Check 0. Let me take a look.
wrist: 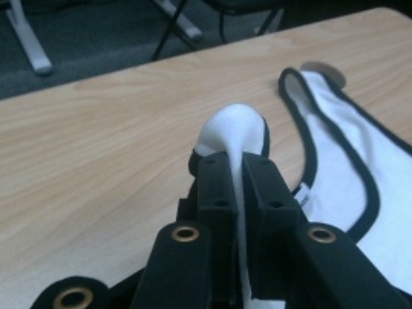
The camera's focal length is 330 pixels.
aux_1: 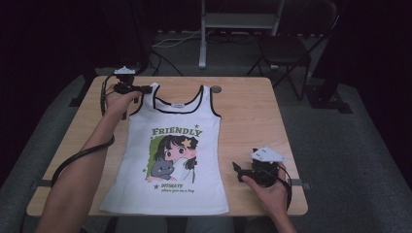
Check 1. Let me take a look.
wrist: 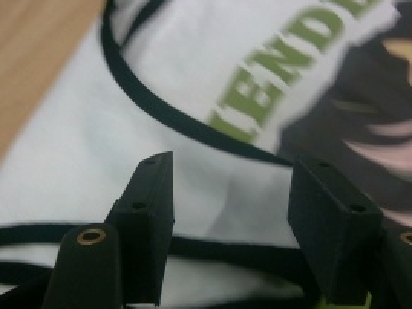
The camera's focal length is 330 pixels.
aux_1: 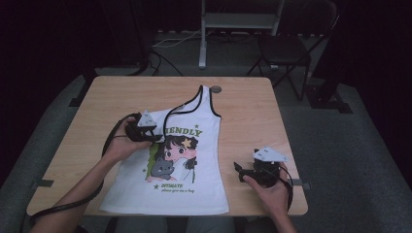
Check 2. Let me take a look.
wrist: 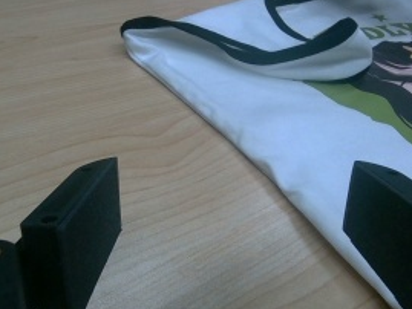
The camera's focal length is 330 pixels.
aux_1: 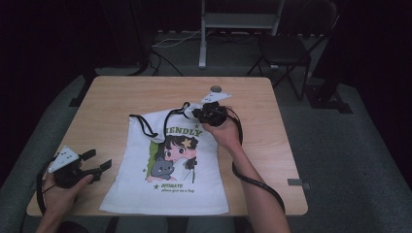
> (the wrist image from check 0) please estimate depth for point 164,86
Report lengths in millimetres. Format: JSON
{"result_mm": 297}
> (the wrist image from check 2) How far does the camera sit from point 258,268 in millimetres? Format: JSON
{"result_mm": 132}
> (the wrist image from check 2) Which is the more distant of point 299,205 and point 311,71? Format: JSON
{"result": "point 311,71"}
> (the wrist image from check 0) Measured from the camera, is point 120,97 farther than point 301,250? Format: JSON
{"result": true}
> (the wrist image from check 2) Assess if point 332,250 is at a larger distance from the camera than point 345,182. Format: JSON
{"result": false}
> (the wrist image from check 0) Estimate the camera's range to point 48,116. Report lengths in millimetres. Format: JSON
{"result_mm": 252}
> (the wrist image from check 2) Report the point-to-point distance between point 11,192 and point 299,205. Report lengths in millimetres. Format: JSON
{"result_mm": 134}
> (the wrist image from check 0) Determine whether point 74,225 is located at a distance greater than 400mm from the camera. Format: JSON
{"result": false}
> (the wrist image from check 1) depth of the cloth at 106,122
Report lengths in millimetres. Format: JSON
{"result_mm": 154}
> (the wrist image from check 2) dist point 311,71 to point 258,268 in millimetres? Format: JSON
{"result_mm": 150}
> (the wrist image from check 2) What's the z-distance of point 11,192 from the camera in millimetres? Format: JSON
{"result_mm": 153}
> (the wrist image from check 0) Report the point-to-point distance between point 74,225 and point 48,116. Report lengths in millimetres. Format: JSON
{"result_mm": 98}
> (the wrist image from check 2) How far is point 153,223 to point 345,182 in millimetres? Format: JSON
{"result_mm": 94}
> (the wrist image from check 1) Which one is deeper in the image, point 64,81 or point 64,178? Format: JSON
{"result": "point 64,81"}
